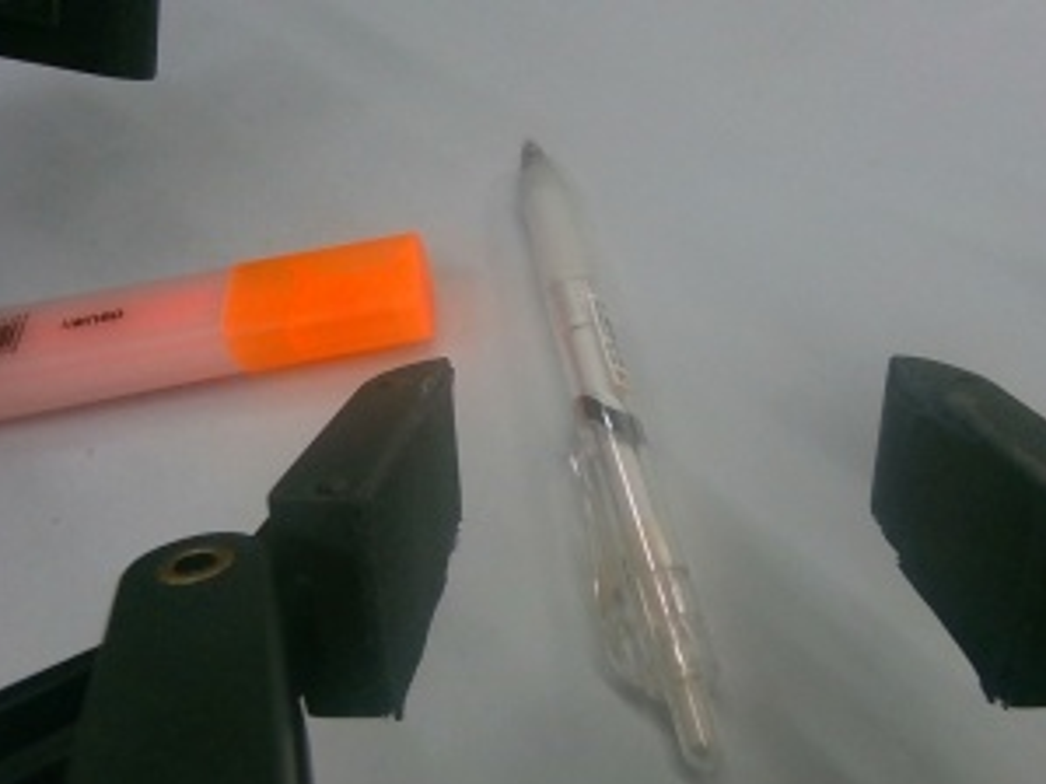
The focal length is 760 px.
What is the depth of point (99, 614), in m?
0.134
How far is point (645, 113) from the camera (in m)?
0.205
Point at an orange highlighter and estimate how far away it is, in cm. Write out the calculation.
Location: (152, 330)
Opposite edges: (141, 288), (160, 391)
Size in the image = sqrt((160 - 141)^2 + (391 - 288)^2) = 105 px
True size ≈ 2.2 cm
Depth = focal length * true size / size in the image = 760 * 2.2 / 105 = 15.9 cm
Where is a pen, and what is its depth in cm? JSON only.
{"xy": [617, 456], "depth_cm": 14.5}
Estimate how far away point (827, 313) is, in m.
0.161
